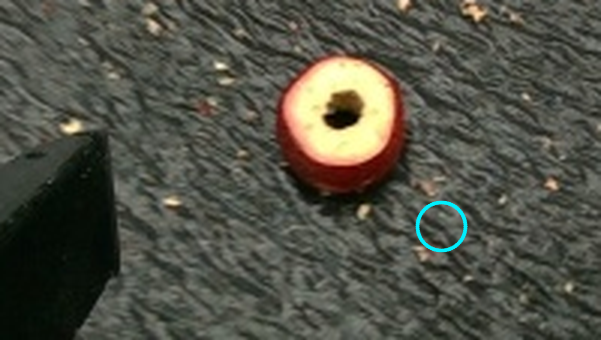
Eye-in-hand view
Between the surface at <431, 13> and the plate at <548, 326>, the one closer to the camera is the plate at <548, 326>.
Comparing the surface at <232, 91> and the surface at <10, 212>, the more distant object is the surface at <232, 91>.
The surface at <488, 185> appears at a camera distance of sixteen centimetres.
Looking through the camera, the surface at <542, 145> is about sixteen centimetres away.
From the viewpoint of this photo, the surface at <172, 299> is sixteen centimetres away.
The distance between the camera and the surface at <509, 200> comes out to fifteen centimetres.
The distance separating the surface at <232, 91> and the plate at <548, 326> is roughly ten centimetres.
